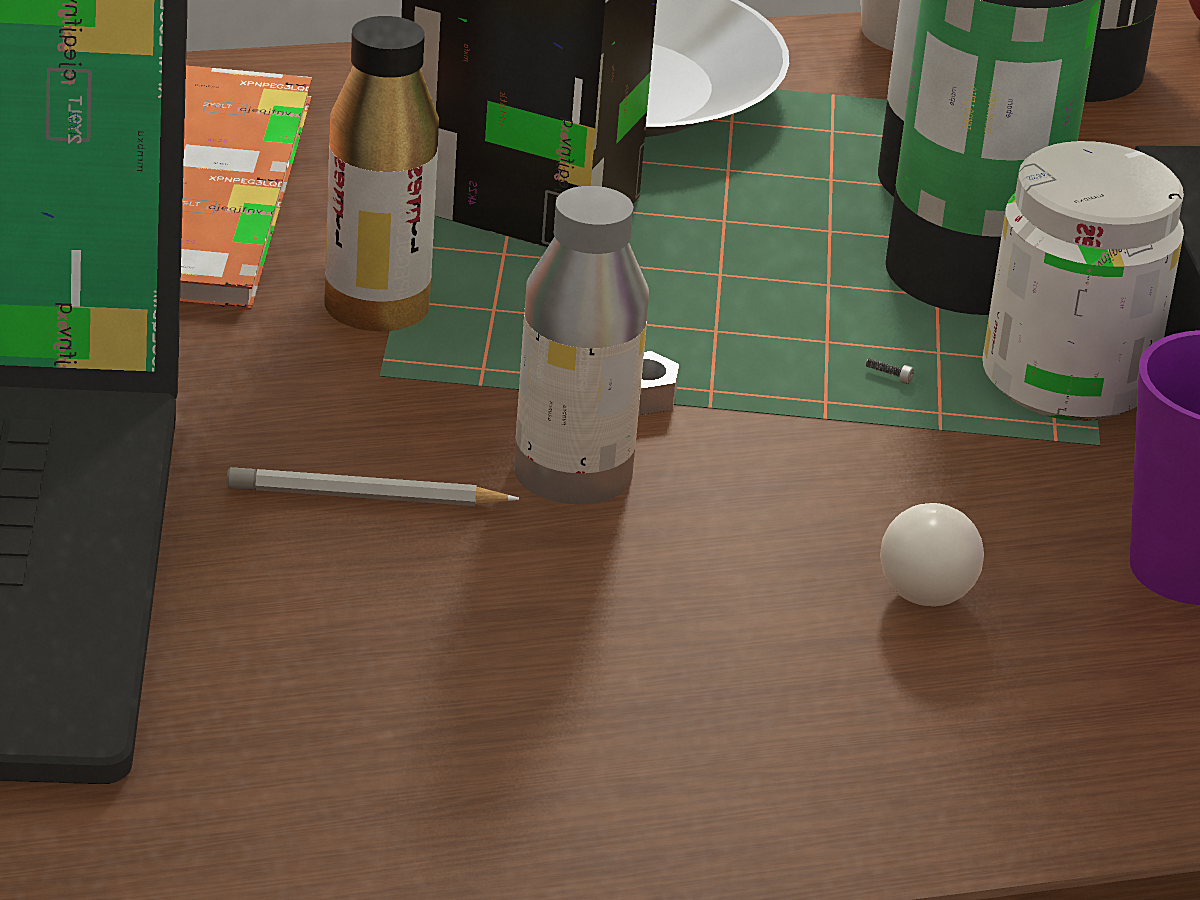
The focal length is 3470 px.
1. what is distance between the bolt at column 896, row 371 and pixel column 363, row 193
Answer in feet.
0.8
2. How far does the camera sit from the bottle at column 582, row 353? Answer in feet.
4.4
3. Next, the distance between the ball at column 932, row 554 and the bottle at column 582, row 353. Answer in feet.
0.5
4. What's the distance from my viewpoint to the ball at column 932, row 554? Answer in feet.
4.3
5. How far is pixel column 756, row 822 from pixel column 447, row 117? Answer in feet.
1.4
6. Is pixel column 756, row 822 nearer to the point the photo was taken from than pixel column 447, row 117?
Yes
